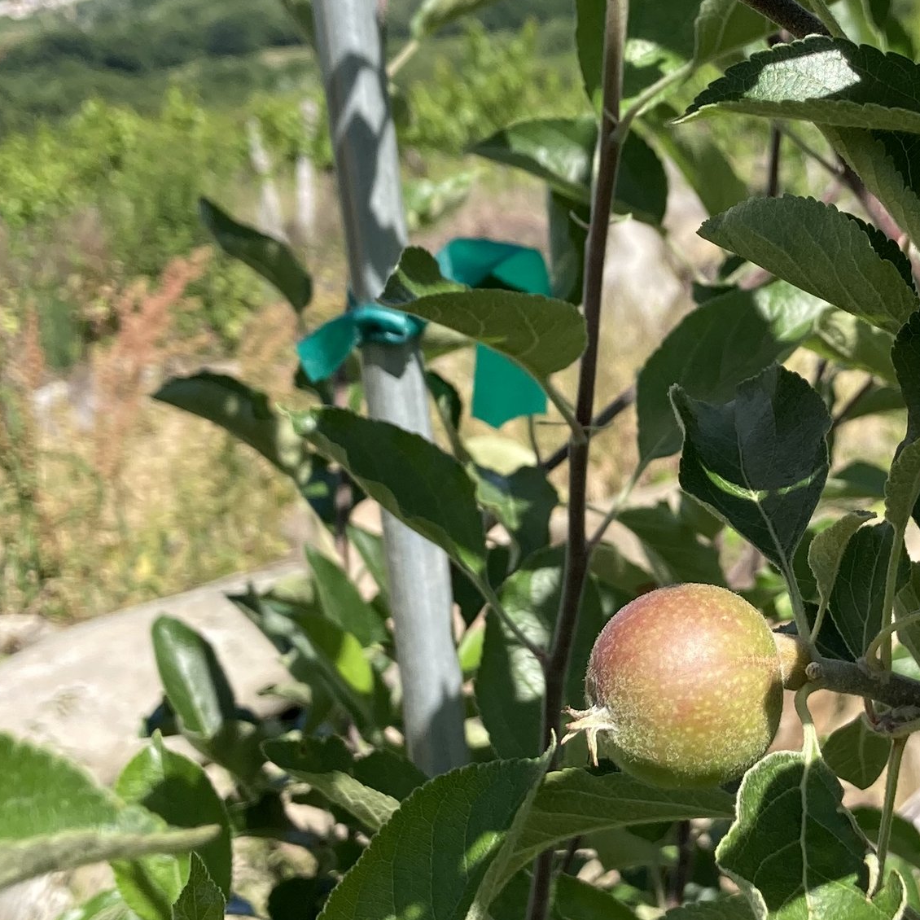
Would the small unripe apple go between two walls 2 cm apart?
nope
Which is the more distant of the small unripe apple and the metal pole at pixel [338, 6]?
metal pole
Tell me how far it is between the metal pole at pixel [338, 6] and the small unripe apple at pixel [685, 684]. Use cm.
31.4
